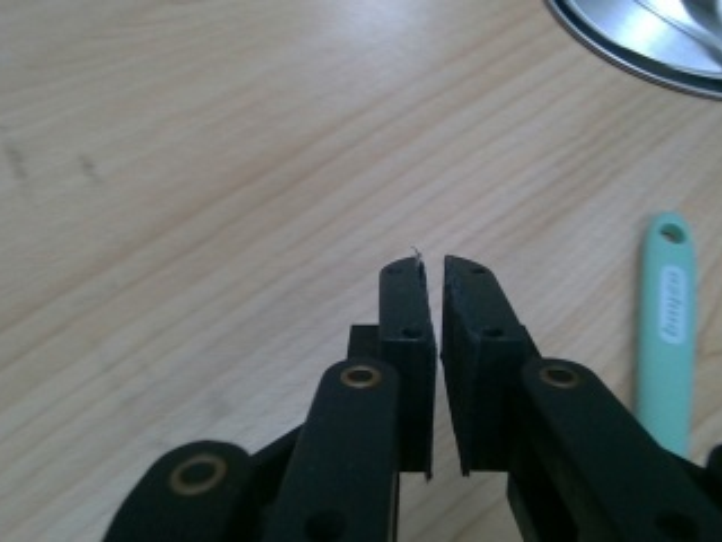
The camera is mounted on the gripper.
<question>What's the range from the camera to pixel 127,41?</question>
<answer>About 0.204m</answer>
<question>Find the distance between pixel 418,73 and pixel 75,156.</question>
<answer>About 0.129m</answer>
<question>From the camera's point of view, is pixel 154,294 or pixel 418,73 farther away?</question>
<answer>Pixel 418,73</answer>
<question>whats closer to the camera pixel 666,339 or pixel 355,197</question>
<answer>Pixel 666,339</answer>
<question>pixel 364,292 or pixel 75,156 nearer to camera</question>
<answer>Pixel 364,292</answer>
<question>How far apart are pixel 154,294 and pixel 364,292 in real space, point to point?</question>
<answer>About 0.064m</answer>
<question>How far is pixel 355,197 to pixel 127,41?</question>
<answer>About 0.124m</answer>
